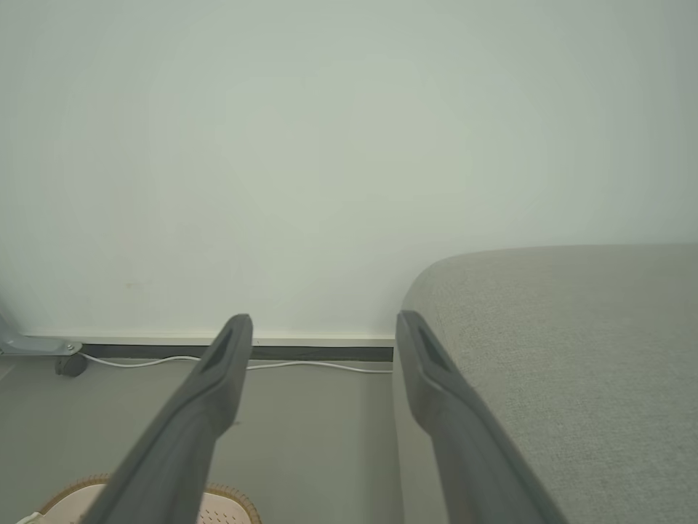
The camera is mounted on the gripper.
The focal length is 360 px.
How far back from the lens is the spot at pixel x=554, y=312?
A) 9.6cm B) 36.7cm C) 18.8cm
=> B
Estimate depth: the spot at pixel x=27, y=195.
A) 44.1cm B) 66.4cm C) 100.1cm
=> B
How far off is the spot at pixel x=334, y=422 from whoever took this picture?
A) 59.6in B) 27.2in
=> B
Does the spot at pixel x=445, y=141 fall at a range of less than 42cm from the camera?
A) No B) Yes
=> A
